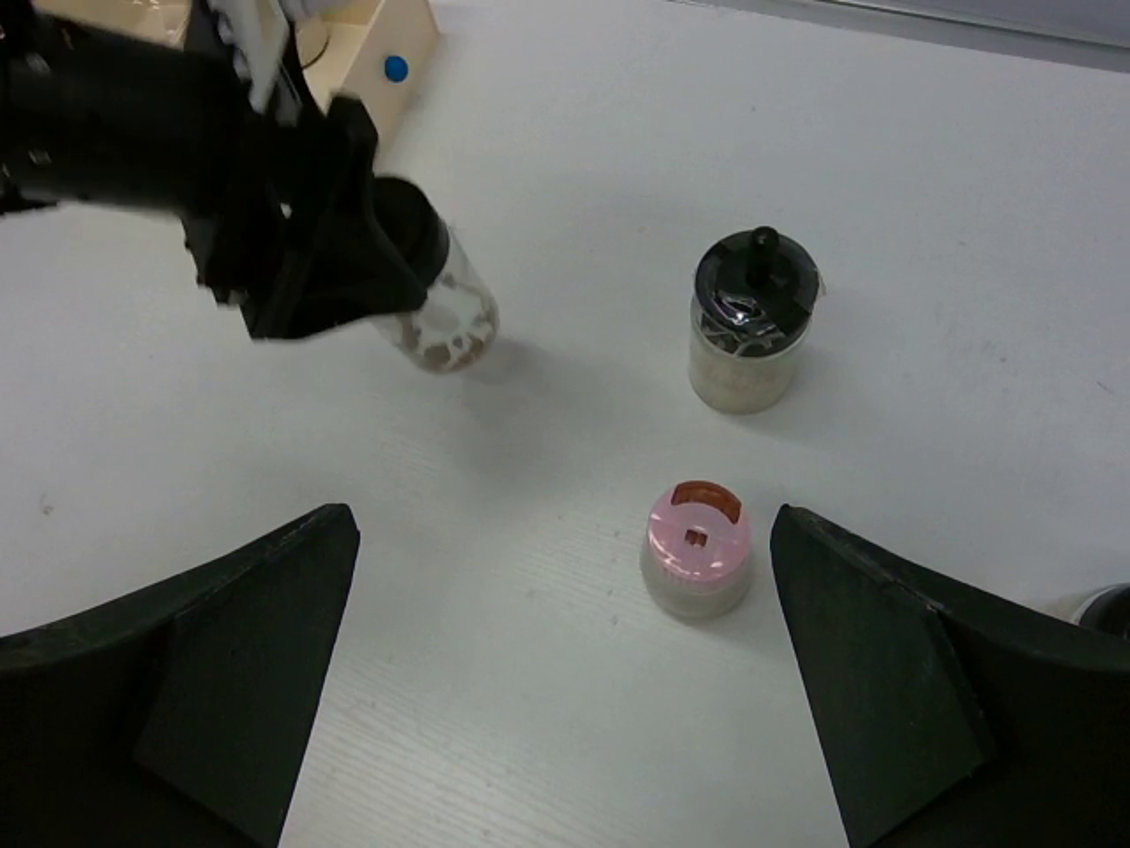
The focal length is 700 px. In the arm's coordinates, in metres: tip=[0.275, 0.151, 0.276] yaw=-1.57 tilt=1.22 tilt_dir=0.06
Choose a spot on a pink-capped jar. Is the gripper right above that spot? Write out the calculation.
Pink-capped jar: pixel (696, 566)
Spot straight below the gripper: (639, 624)
Gap right in the picture ≈ 0.032 m
Gap up in the picture ≈ 0.017 m
Picture right, in the arm's axes = (cos(yaw), sin(yaw)) = (cos(-1.57), sin(-1.57)) = (0.001, -1.000)
Picture up, in the arm's axes = (-sin(yaw), cos(yaw)) = (1.000, 0.001)
Move = gap right · picture right + gap up · picture up = 0.032 · (0.001, -1.000) + 0.017 · (1.000, 0.001) = (0.017, -0.032) m
New position = tip + move = (0.275, 0.151) + (0.017, -0.032) = (0.292, 0.119) m
Length of the move = √(0.017² + (-0.032)²) = 0.036 m
Lined up (within 0.02 m)? 0.036 ≥ 0.02, so no
